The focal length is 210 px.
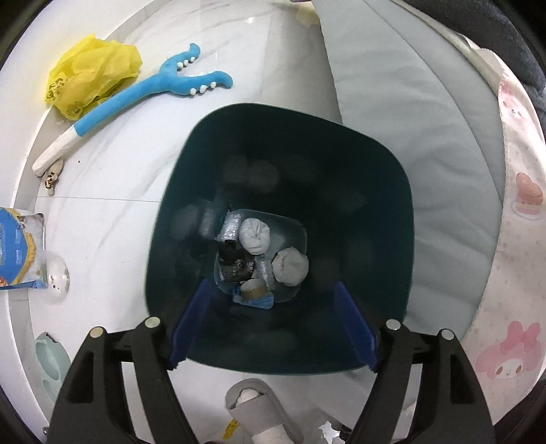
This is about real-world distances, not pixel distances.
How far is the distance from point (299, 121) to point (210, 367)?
1.529ft

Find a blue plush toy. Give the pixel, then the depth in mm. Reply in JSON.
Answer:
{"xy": [147, 92], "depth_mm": 421}

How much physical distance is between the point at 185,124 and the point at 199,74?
0.698 feet

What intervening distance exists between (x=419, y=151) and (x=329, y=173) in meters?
0.12

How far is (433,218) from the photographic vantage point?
0.483 feet

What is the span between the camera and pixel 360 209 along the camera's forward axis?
26.2 centimetres

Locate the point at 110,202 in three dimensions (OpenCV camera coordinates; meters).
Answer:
(-0.377, -0.057, 0.384)

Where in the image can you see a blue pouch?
[17, 246]

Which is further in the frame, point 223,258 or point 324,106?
point 324,106

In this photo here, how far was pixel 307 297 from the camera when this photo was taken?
1.239ft

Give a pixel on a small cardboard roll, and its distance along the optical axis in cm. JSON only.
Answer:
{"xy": [254, 290], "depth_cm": 35.8}

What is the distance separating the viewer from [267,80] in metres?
0.53

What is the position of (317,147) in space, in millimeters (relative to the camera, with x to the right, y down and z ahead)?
(50, -86, 213)

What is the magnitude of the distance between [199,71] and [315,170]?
55.2 centimetres

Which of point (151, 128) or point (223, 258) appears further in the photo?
point (151, 128)

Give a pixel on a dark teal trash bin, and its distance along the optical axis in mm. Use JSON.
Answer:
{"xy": [307, 160], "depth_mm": 241}

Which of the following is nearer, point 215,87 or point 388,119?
point 388,119

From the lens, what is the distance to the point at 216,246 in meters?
0.39

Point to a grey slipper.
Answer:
[259, 413]

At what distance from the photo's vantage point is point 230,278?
386 millimetres

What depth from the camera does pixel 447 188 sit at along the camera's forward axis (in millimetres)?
132

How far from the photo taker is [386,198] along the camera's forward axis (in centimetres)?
20.9

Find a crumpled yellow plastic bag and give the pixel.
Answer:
(91, 75)
